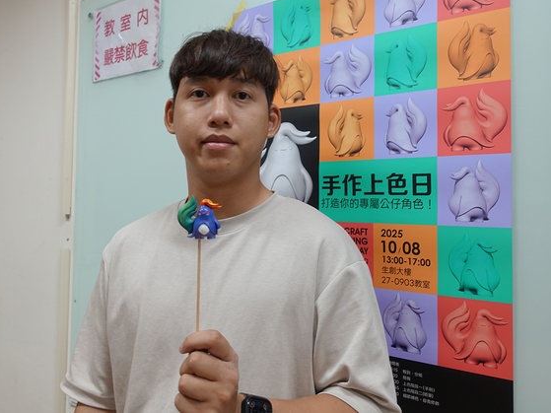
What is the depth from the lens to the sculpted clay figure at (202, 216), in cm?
49.0
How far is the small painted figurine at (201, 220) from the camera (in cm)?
49.0
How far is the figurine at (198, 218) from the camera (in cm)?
49.0
